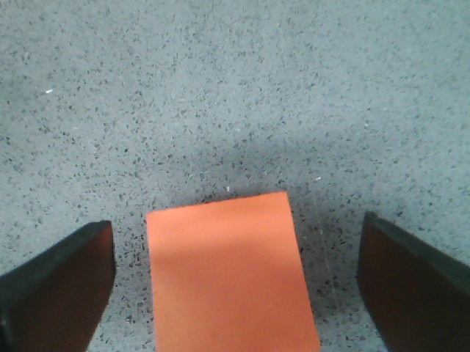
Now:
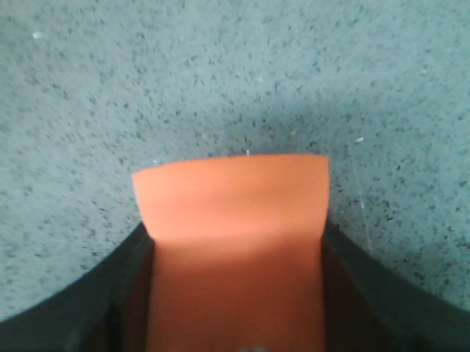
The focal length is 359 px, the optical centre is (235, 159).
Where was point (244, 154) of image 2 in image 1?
[225, 191]
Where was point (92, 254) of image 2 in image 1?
hidden
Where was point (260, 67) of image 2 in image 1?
[237, 120]
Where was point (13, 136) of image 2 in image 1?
[26, 175]
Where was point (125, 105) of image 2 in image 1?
[125, 150]
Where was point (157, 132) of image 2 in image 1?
[152, 172]
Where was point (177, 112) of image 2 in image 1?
[169, 156]
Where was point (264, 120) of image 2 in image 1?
[241, 162]
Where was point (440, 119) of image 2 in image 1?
[380, 163]
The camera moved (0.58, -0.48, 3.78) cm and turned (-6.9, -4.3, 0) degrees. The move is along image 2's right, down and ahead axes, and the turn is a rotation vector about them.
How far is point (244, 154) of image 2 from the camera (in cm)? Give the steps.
In image 1: (225, 191)
Lens distortion: small
Without the rotation = (225, 191) rotated by (6.9, 4.3, 0) degrees = (252, 148)
Disparity in x = 252 - 244 = 8 px, too small to triangulate
Depth ~ 17.8 cm
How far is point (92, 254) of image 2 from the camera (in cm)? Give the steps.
In image 1: hidden, so can't triangulate
Depth ~ 16.6 cm
